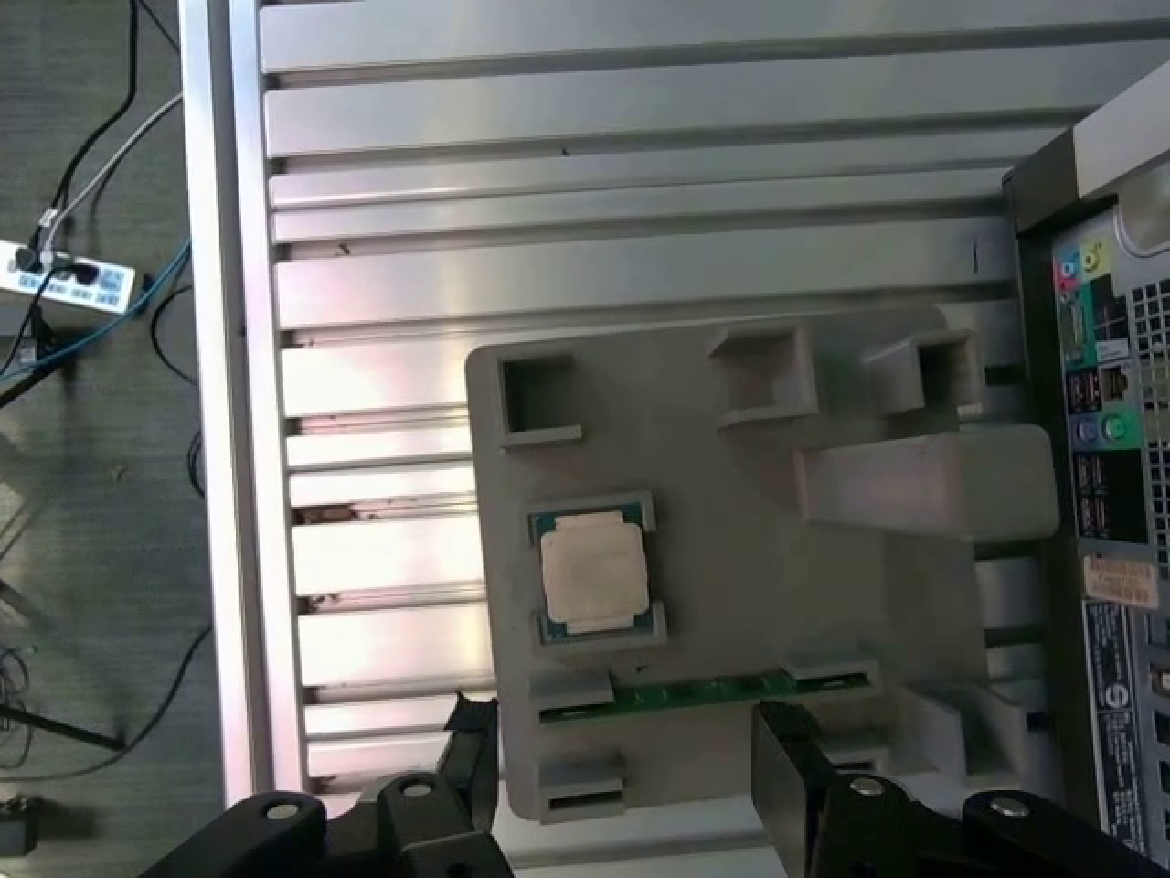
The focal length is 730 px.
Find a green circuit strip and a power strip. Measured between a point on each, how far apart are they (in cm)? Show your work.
Green circuit strip: at (777, 685), depth: about 30.5 cm
Power strip: at (112, 291), depth: about 112.7 cm
Difference in the image plane: about 89.1 cm
Depth difference = 112.7 - 30.5 = 82.2 cm
Total distance = sqrt(difference in the image plane^2 + depth difference^2) = sqrt(89.1^2 + 82.2^2) = 121.2 cm
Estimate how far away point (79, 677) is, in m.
1.131
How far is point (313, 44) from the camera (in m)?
0.331
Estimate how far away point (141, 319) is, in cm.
114.5
